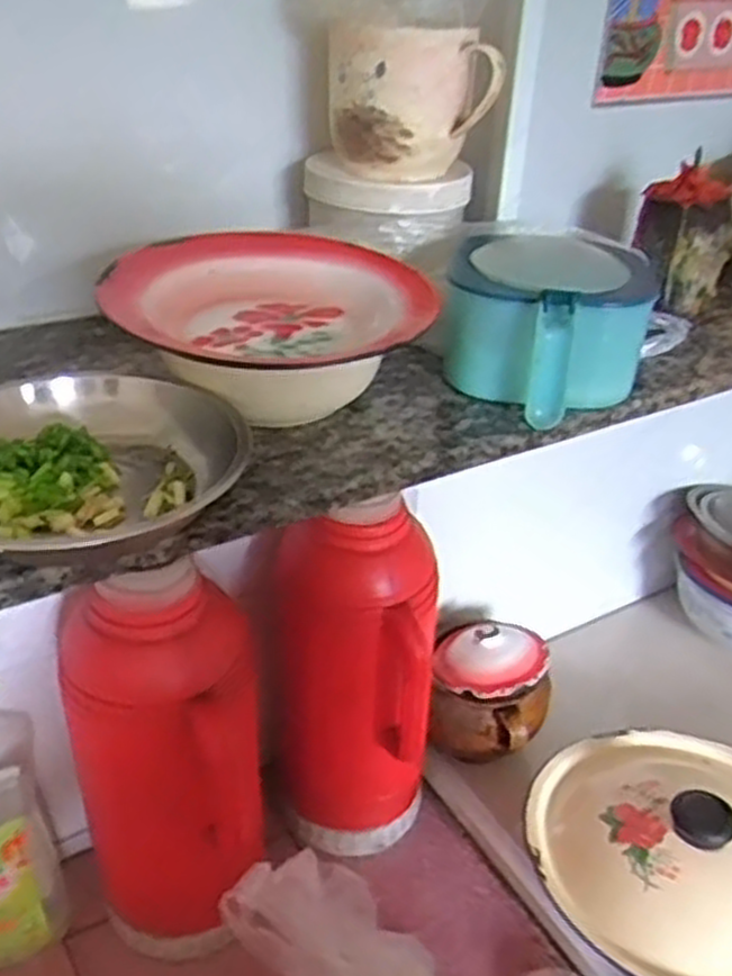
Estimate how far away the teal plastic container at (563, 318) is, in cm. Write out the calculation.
Edge pixels: (444, 308), (654, 308)
Physical size ≈ 13.7 cm
Apparent size = 654 - 444 = 210 px
Focal length ≈ 900 px
Distance from the camera = focal length · physical size / apparent size = 900 · 13.7 / 210 = 58.7 cm
